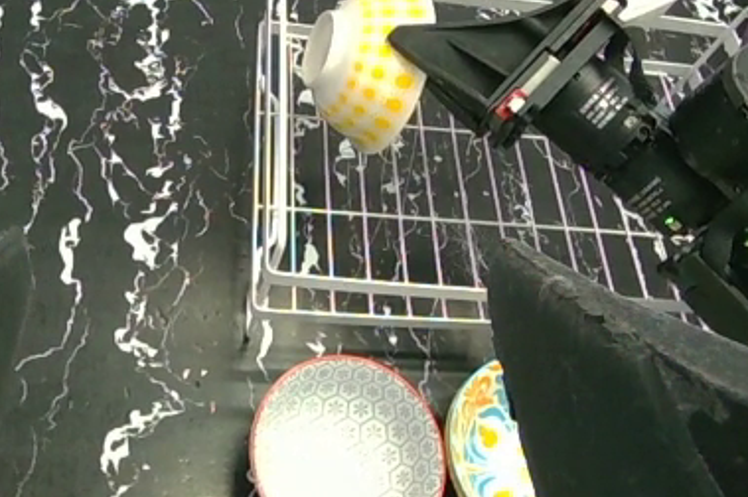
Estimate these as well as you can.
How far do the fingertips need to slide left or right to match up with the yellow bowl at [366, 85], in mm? right by 63 mm
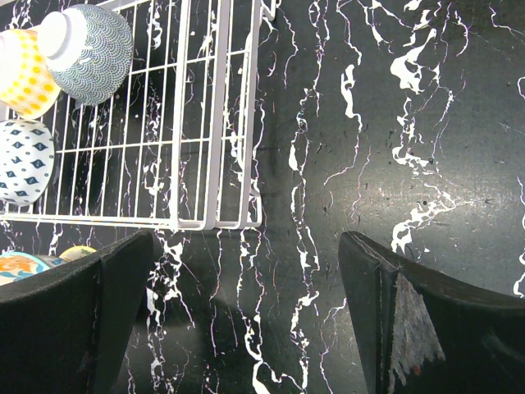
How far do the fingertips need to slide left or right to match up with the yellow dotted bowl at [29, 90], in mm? left by 277 mm
